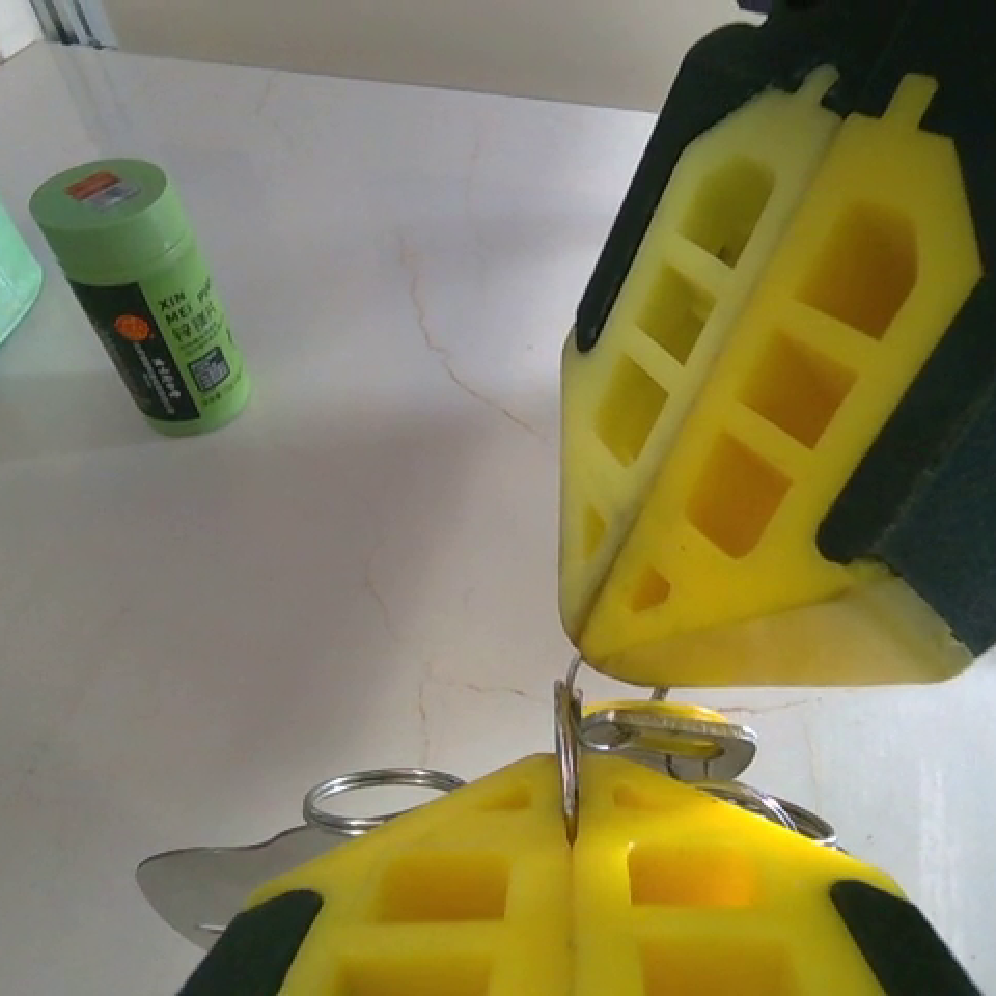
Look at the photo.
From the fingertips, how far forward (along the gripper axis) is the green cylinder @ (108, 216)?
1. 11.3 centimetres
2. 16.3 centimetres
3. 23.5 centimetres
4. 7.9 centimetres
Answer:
3
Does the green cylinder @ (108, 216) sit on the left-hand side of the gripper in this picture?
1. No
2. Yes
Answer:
2
